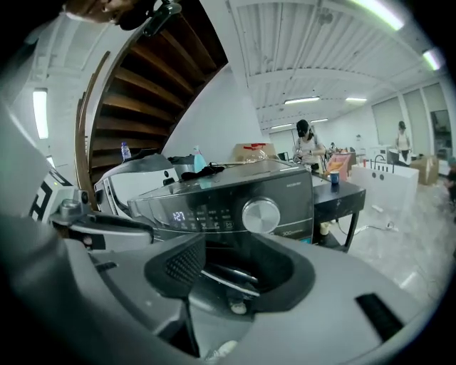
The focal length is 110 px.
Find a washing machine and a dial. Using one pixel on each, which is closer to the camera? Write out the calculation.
Washing machine: at (214, 193), depth ≈ 20.0 cm
Dial: at (261, 214), depth ≈ 16.9 cm
Compare the depths: 16.9 < 20.0
Closer to the camera: dial
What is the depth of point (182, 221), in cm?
22.7
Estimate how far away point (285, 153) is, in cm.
575.5
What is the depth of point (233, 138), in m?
1.613
